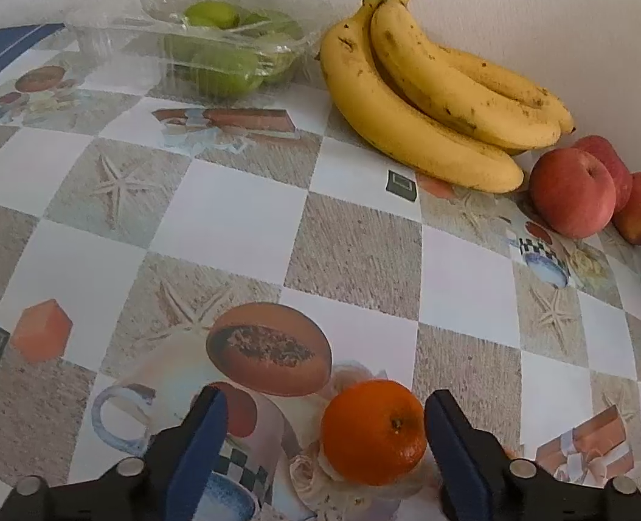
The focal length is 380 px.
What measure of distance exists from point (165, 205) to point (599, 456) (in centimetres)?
28.9

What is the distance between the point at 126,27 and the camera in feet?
0.614

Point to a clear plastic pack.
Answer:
(219, 42)

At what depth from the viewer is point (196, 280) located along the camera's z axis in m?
0.161

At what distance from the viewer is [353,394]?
0.408 feet

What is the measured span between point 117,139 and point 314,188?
123 millimetres

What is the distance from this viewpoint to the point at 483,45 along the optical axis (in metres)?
0.283

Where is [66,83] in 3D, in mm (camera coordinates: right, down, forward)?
(-199, -146, 222)

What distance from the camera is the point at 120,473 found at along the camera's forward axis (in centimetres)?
6.3

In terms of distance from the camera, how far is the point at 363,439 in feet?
0.370

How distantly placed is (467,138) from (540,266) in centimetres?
10.0

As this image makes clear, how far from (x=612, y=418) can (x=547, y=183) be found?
174mm

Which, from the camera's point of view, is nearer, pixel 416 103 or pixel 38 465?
pixel 38 465

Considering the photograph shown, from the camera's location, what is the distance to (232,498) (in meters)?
0.116

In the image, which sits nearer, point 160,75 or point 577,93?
point 160,75

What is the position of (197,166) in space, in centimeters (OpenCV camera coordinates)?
(-6.8, -5.3, 19.5)

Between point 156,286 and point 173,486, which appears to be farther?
point 156,286

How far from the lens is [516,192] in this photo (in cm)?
27.3
